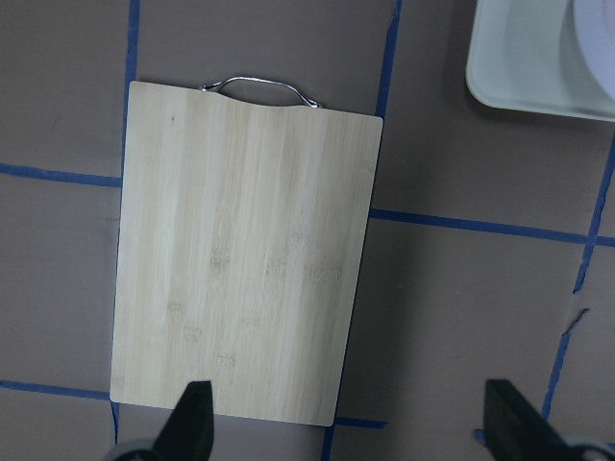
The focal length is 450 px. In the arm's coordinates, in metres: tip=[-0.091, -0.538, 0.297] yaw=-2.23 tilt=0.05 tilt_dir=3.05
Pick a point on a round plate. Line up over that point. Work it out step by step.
Round plate: pixel (594, 14)
Spot straight below the gripper: (316, 244)
Offset right in the picture ≈ 0.267 m
Offset up in the picture ≈ 0.213 m
Picture right, in the arm's axes = (cos(yaw), sin(yaw)) = (cos(-2.23), sin(-2.23)) = (-0.612, -0.790)
Picture up, in the arm's axes = (-sin(yaw), cos(yaw)) = (0.790, -0.612)
Move = offset right × picture right + offset up × picture up = 0.267 × (-0.612, -0.790) + 0.213 × (0.790, -0.612) = (0.005, -0.341) m
Goal = tip + move = (-0.091, -0.538) + (0.005, -0.341) = (-0.086, -0.879) m
Distance to move = √(0.005² + (-0.341)²) = 0.341 m
Already lined up (within 0.02 m)? 0.341 ≥ 0.02, so no
